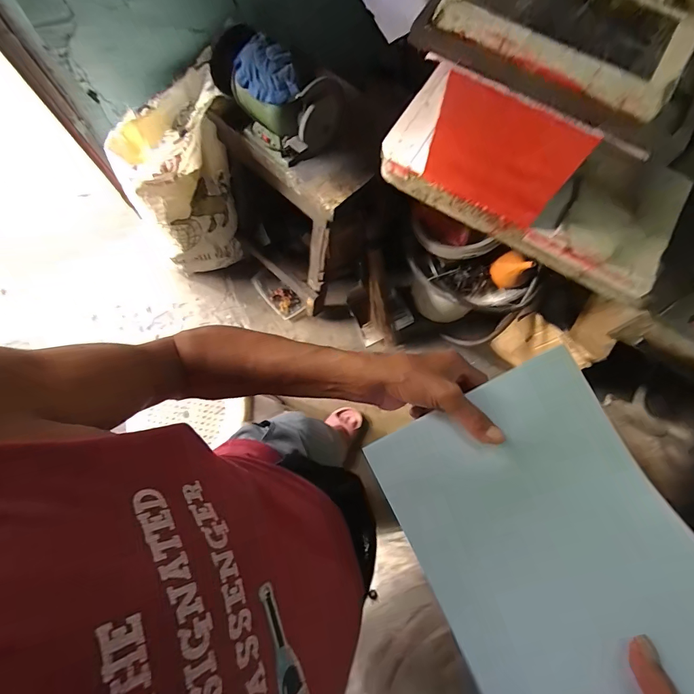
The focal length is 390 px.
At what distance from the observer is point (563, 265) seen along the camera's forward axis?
2.411ft

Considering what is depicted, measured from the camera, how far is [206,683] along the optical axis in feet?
0.629

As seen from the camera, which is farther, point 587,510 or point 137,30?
point 137,30

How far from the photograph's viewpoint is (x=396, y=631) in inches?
35.41

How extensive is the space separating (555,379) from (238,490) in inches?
11.66

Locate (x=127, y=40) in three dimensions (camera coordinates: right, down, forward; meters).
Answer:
(-0.576, -0.804, 1.011)

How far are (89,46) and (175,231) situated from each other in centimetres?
48.3

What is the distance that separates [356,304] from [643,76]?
3.845ft

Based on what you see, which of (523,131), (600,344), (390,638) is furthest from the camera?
(600,344)

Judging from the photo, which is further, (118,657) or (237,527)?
(237,527)

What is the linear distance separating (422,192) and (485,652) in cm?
72.3

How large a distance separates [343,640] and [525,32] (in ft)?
2.279

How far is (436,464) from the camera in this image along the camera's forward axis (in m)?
0.346

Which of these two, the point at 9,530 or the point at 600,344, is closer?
the point at 9,530

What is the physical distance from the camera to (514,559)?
1.111 feet

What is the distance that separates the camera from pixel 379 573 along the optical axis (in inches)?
48.90

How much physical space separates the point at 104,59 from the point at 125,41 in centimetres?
8.3

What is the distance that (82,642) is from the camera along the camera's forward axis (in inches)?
6.30

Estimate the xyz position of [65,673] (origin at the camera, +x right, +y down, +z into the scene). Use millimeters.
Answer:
(-110, 128, 151)

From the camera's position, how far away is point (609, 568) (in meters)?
0.321

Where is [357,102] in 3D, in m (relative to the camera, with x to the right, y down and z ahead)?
(0.026, -0.615, 0.968)

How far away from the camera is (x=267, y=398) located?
1380mm

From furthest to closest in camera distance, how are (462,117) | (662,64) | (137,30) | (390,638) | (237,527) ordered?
(137,30), (390,638), (462,117), (662,64), (237,527)
